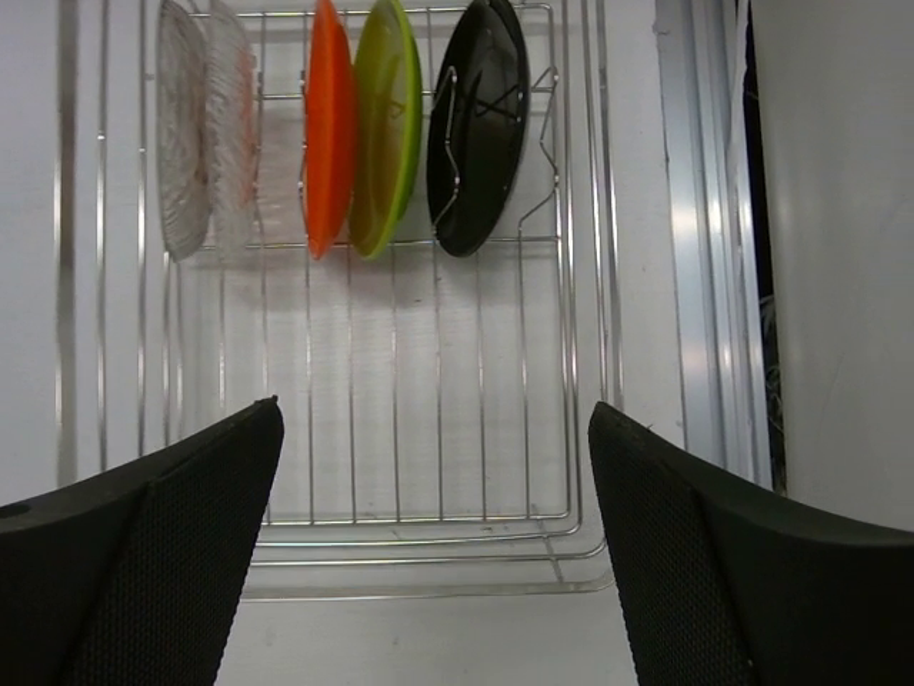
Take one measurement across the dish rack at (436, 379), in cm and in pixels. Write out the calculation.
True size ≈ 41.5 cm
Edge pixels: (57, 299), (611, 299)
Size in pixels = 611 - 57 = 554 px
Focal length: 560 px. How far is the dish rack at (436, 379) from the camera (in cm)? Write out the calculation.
Distance from the camera = focal length * true size / size in pixels = 560 * 41.5 / 554 = 41.9 cm
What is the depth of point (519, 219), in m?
0.417
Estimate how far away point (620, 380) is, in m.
0.412
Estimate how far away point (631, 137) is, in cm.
42.0
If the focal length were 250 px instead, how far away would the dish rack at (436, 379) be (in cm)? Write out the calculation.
Distance from the camera = focal length * true size / size in pixels = 250 * 41.5 / 554 = 18.7 cm
